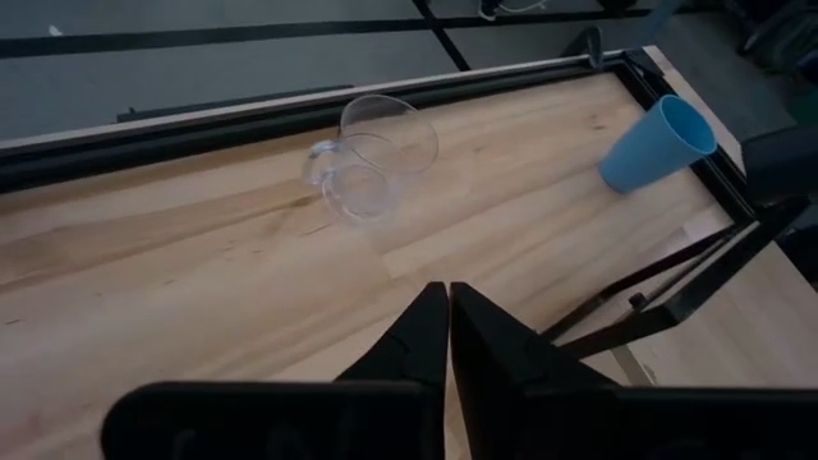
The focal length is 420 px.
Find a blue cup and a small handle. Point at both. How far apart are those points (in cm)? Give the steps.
Blue cup: pixel (669, 141), depth ~ 43.0 cm
Small handle: pixel (330, 145), depth ~ 28.2 cm
Gap across the image ~ 32.7 cm
Depth gap = 43.0 - 28.2 = 14.8 cm
Straight-line distance = sqrt(gap across the image**2 + depth gap**2) = sqrt(32.7**2 + 14.8**2) = 35.9 cm
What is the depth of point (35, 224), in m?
0.259
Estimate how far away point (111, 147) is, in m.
0.286
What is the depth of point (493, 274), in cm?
37.7
